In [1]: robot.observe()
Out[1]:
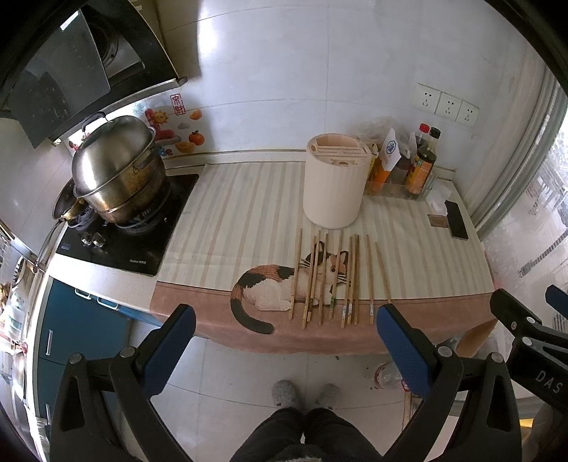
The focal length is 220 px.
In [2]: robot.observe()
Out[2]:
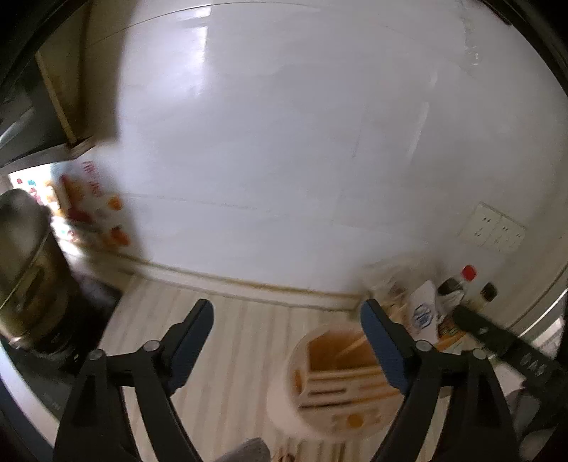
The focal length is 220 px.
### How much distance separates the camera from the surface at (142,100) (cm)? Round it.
21 centimeters

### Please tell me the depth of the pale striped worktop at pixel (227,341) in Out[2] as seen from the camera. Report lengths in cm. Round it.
40 centimeters

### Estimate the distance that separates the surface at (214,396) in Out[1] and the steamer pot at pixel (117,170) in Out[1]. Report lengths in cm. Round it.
119 centimeters

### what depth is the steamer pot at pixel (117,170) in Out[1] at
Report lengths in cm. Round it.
40 centimeters

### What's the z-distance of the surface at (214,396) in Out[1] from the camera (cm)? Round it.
95 centimeters

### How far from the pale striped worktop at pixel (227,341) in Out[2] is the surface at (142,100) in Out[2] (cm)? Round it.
45 centimeters

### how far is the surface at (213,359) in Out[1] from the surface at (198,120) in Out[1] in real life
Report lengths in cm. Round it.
119 centimeters

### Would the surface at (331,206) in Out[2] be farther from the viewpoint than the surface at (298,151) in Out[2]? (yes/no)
yes

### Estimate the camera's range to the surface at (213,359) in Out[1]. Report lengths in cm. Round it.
108 centimeters

